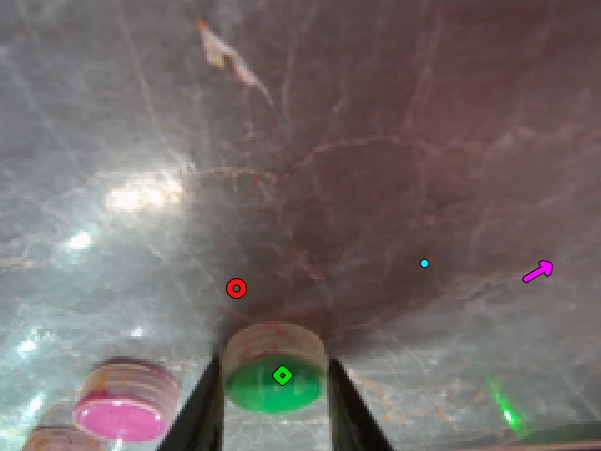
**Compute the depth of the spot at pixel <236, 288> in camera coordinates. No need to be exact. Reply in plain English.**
The camera is 0.07m from the spot at pixel <236, 288>.

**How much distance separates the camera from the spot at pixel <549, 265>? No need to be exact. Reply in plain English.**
Its depth is about 0.08m.

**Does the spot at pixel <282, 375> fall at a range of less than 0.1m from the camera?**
Yes.

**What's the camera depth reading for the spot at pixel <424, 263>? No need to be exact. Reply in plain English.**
Depth: 0.08m.

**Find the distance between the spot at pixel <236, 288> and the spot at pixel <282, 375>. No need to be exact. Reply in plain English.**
About 0.03m, straight-line.

